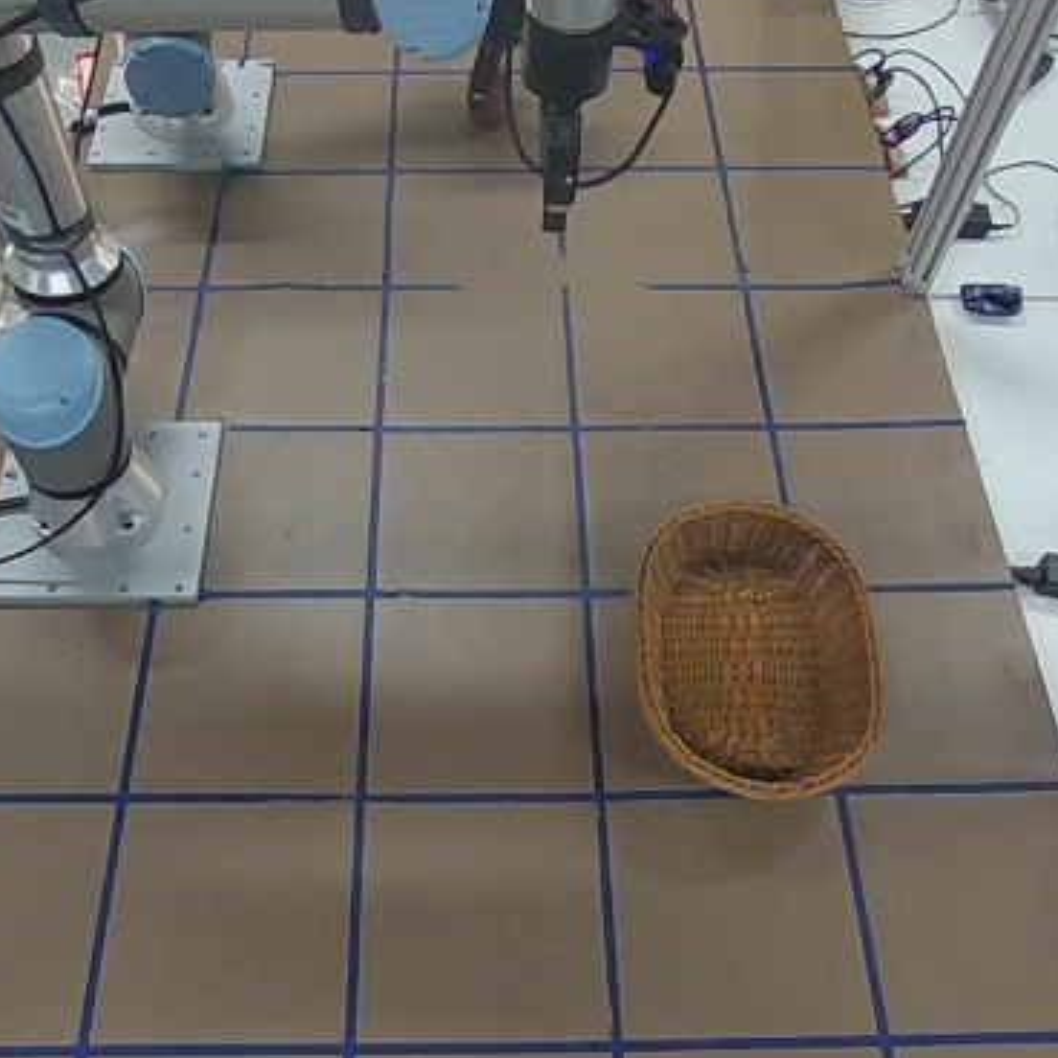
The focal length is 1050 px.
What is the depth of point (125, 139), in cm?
156.0
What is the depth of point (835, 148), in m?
1.565
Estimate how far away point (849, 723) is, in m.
1.046
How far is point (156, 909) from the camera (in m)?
1.009
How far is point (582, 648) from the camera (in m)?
1.148
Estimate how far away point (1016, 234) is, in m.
1.579
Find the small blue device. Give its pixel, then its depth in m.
(984, 297), 1.495 m
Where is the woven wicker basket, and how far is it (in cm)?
(757, 622), 114.1 cm
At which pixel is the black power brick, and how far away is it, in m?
(1053, 573), 1.266 m
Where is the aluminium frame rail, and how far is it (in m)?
(1024, 33), 1.102 m
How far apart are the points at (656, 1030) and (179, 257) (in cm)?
116.5
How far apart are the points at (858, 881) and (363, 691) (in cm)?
53.0
